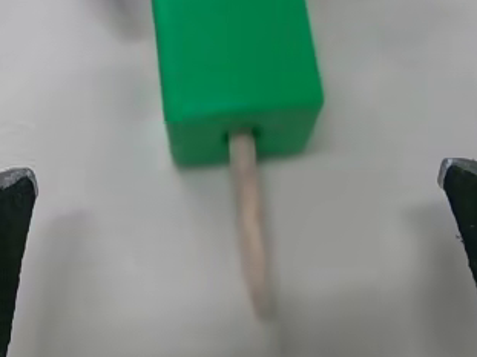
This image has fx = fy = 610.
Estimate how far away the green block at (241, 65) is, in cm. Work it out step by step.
Physical size ≈ 2.7 cm
Endpoints: (159, 74), (315, 57)
Size in the image = sqrt((315 - 159)^2 + (74 - 57)^2) = 157 px
Depth = focal length * physical size / size in the image = 610 * 2.7 / 157 = 10.5 cm
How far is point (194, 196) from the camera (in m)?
0.121
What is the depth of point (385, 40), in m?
0.130
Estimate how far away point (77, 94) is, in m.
0.131
